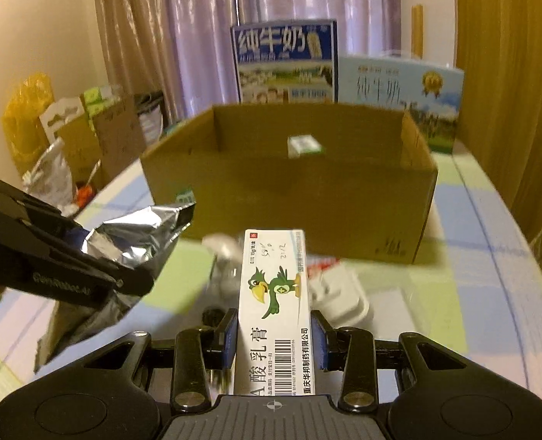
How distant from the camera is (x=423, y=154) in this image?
0.28m

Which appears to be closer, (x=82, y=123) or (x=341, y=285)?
(x=341, y=285)

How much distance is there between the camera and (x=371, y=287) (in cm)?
29.7

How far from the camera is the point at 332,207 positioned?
11.72 inches

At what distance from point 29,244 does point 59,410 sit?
9.6cm

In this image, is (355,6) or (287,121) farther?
(355,6)

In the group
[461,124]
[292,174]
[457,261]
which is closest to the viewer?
[292,174]

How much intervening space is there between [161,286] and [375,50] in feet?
4.80

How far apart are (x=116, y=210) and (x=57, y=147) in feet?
2.70

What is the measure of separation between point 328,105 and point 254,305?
0.39 metres

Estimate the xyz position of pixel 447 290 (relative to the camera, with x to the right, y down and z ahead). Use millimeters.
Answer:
(204, 76, 280)

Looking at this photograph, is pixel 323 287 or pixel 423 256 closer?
pixel 323 287

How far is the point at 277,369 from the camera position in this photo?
113mm

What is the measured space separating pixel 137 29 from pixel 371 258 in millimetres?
1944

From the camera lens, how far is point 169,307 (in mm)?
296

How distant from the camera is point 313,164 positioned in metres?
0.27

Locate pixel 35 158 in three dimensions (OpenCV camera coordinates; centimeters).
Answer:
(-126.3, -36.8, 114.2)

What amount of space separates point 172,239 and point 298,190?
0.478ft

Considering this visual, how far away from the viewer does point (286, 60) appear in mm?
552

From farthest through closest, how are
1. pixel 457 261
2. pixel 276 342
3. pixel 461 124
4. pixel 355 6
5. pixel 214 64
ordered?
pixel 214 64 > pixel 355 6 > pixel 461 124 > pixel 457 261 > pixel 276 342

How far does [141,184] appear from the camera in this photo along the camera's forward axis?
1.802 ft

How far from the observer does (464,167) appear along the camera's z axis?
0.52 metres

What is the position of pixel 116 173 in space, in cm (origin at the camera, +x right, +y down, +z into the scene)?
(-72.9, -23.6, 122.1)
